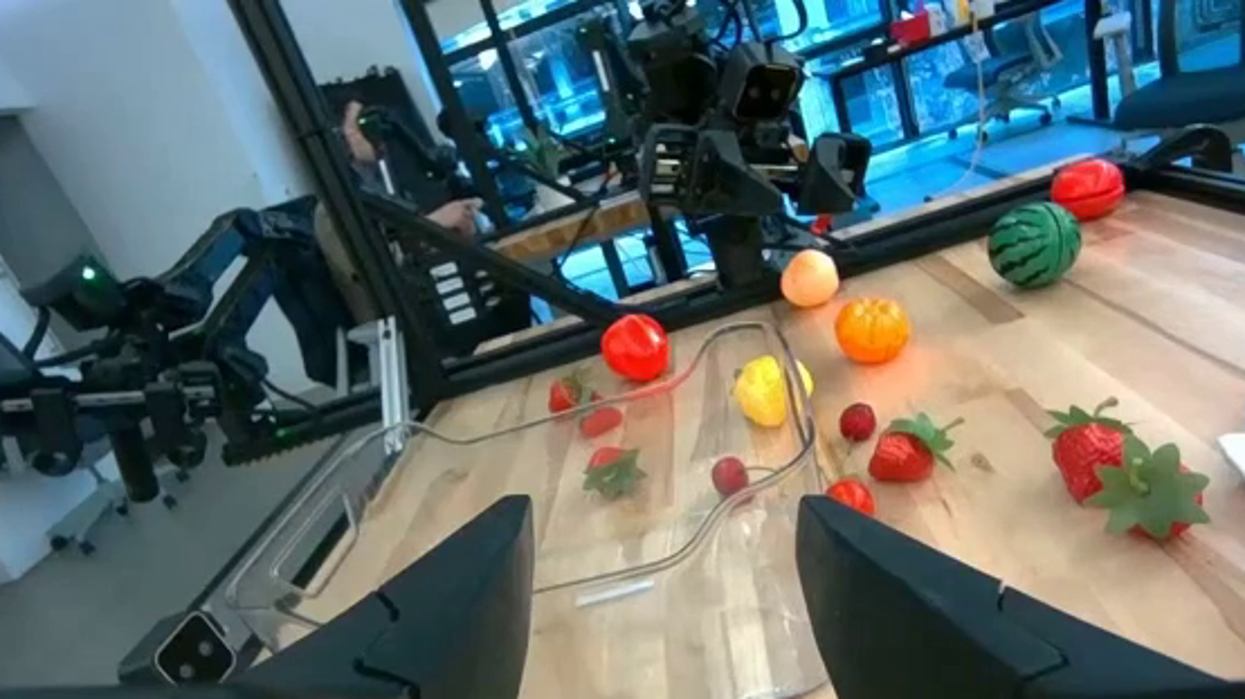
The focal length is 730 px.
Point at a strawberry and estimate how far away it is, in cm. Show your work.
Location: (915, 441)
Endpoints: (910, 481), (918, 414)
Size in the image = √((918 − 910)² + (481 − 414)²) = 67 px
Real size ≈ 3.8 cm
Depth = focal length × real size / size in the image = 730 × 3.8 / 67 = 41.4 cm
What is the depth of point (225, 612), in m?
0.463
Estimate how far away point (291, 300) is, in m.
0.944
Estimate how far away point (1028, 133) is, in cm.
315.7
